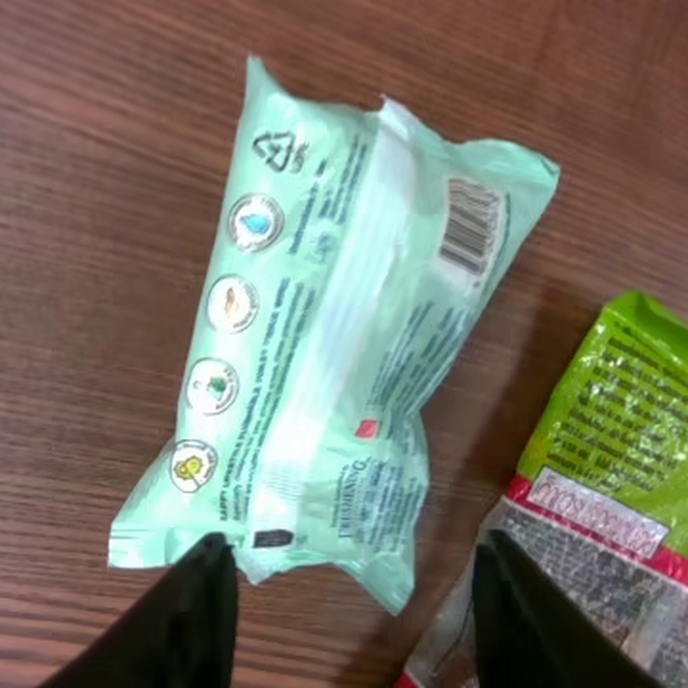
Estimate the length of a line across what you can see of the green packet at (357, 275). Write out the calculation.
Real size ≈ 11.9 cm
Endpoints: (269, 576), (406, 109)
Size in the image = √((406 - 269)² + (576 - 109)²) = 487 px
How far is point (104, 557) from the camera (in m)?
0.173
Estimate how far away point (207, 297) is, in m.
0.136
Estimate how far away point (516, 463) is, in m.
0.201
